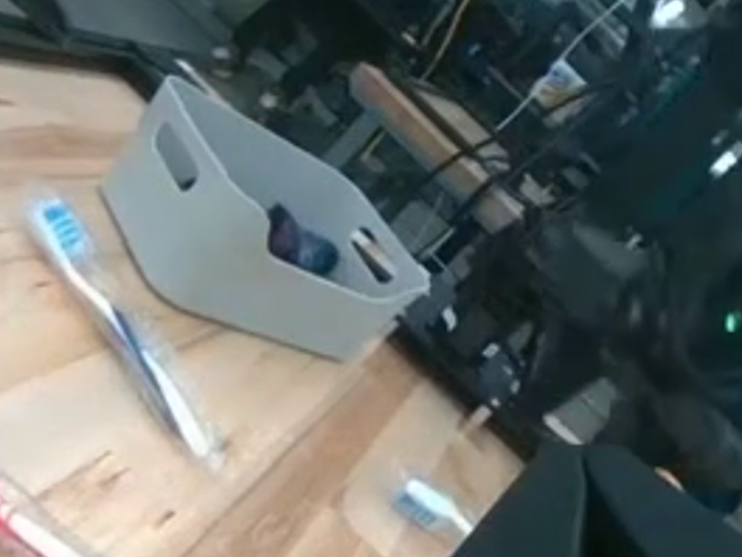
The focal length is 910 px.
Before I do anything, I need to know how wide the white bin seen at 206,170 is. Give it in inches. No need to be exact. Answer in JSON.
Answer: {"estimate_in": 8}
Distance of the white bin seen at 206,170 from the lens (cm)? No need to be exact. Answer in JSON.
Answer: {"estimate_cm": 51}
